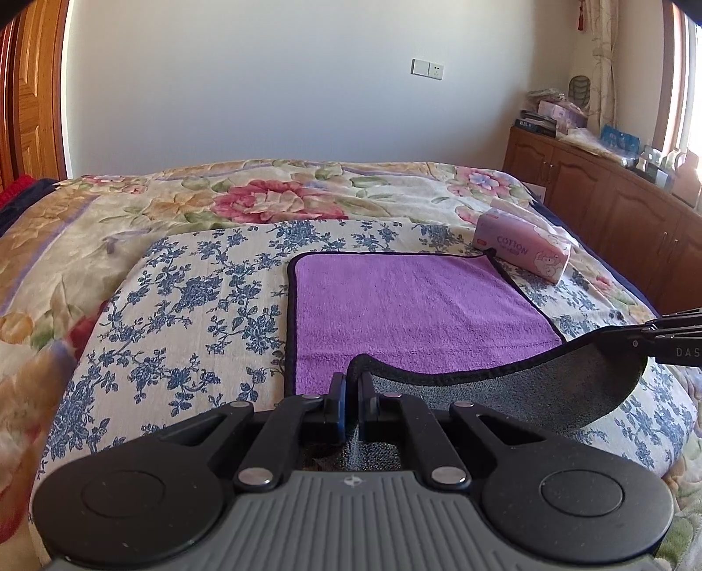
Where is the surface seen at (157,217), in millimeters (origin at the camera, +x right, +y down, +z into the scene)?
(-375, -166, 527)

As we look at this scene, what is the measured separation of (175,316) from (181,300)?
2.6 cm

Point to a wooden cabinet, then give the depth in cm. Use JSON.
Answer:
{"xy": [614, 211], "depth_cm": 97.8}

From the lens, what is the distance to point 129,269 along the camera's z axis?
378 mm

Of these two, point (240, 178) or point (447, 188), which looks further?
point (447, 188)

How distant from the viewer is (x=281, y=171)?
0.75 metres

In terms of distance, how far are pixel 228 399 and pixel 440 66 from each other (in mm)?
1746

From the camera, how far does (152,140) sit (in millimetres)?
1231

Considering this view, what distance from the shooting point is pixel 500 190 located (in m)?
0.86

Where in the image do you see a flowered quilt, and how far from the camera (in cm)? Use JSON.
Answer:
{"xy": [263, 198], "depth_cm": 63.6}

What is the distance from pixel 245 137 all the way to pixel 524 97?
1.56 metres

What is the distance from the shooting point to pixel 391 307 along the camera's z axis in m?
0.33

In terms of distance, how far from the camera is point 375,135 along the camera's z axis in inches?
58.15

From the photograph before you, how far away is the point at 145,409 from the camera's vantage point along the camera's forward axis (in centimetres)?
19.5

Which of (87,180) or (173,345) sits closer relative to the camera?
(173,345)

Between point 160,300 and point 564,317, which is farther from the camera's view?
point 564,317

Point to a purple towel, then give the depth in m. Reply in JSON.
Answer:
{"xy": [408, 308], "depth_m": 0.328}

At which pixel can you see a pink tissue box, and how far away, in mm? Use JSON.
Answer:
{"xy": [522, 246], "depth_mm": 431}

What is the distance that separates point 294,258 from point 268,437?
33.2cm

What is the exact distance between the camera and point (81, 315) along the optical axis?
0.29m

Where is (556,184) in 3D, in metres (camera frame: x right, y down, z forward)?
(0.989, -0.584, 1.298)
